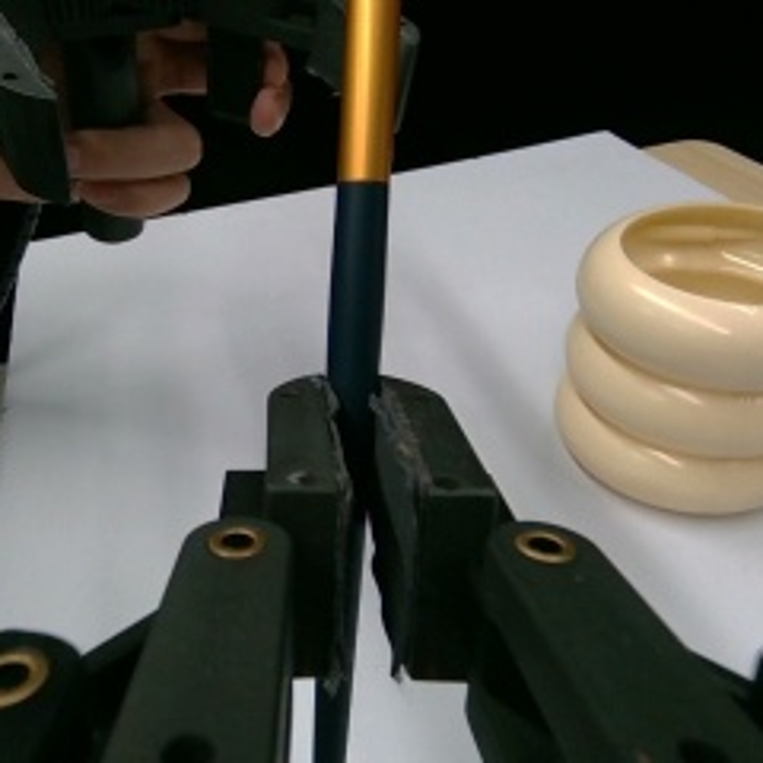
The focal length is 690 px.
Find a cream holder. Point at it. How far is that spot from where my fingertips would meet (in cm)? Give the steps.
Where the fingertips would meet: pixel (336, 421), depth ≈ 11.2 cm
Cream holder: pixel (701, 421), depth ≈ 25.1 cm
Forward = object depth - fingertip depth = 25.1 - 11.2 = 13.9 cm
Right of the fingertips ≈ 14.4 cm
Down from the fingertips ≈ 0.8 cm
Straight-line distance = √(forward² + right² + down²) = √(13.9² + 14.4² + 0.8²) = 20.0 cm
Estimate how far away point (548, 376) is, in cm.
35.9
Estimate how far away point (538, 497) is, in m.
0.299
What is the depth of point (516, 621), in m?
0.060
